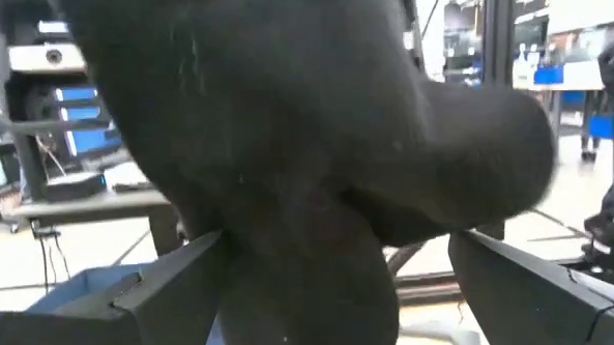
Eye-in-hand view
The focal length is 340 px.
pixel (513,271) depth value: 0.078 m
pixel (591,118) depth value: 3.564 m
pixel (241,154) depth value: 0.089 m
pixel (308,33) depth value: 0.080 m
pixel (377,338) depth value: 0.101 m
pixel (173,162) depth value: 0.093 m
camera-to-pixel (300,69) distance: 0.081 m
